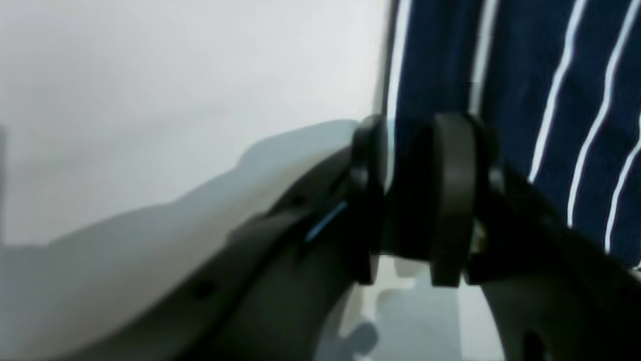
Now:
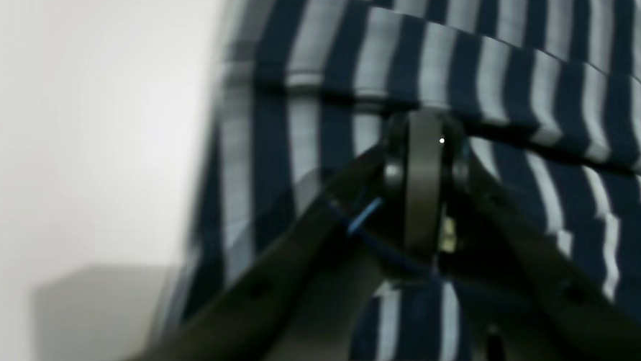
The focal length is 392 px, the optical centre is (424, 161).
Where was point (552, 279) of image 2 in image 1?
on the gripper
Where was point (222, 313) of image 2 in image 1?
on the gripper
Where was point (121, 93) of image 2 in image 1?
out of view
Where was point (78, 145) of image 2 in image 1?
out of view
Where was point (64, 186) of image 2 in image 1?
out of view
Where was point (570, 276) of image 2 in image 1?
on the gripper
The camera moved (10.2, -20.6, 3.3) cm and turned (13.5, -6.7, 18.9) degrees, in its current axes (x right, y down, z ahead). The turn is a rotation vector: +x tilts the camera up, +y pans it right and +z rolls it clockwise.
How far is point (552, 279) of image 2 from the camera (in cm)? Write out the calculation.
Same point in image 1: it moves with the camera, so can't triangulate
Estimated depth ≈ 6.5 cm
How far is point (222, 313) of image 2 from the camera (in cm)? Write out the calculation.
Same point in image 1: it moves with the camera, so can't triangulate
Estimated depth ≈ 5.8 cm
